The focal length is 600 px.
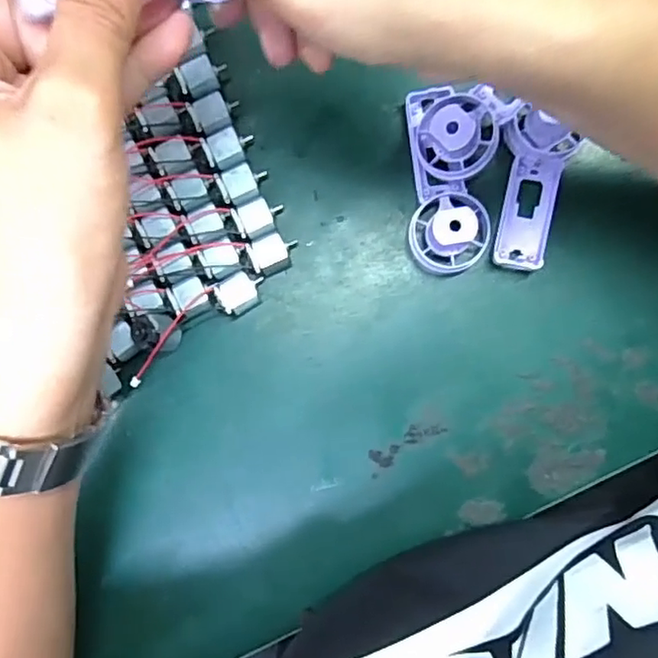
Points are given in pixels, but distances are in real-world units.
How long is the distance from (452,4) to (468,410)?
199 millimetres

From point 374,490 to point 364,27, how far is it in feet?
0.736

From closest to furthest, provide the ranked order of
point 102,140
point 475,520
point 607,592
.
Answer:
point 102,140 < point 607,592 < point 475,520

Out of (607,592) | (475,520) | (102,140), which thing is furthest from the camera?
(475,520)

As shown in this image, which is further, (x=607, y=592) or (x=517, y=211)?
(x=517, y=211)

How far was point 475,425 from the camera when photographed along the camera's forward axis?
0.328m

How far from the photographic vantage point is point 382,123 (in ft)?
1.090

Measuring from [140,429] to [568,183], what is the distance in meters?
0.262

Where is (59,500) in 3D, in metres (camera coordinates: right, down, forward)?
(-0.110, 0.070, 0.235)

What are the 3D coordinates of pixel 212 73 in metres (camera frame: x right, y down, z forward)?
(-0.062, -0.133, 0.326)

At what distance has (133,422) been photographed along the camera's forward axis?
32.9 cm

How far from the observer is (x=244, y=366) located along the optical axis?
0.335m

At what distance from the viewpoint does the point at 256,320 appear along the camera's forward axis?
333mm

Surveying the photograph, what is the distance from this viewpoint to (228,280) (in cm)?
32.2

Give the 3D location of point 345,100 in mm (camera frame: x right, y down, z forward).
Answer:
(8, -120, 333)

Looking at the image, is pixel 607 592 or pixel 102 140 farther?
pixel 607 592

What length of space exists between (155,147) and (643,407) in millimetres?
293

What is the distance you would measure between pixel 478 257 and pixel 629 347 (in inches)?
3.67

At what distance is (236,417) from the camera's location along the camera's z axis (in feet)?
1.101

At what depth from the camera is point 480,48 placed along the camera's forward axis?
203 millimetres

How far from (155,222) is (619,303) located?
24.9 cm

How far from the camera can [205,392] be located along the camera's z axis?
0.334 meters

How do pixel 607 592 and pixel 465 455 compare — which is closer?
pixel 607 592
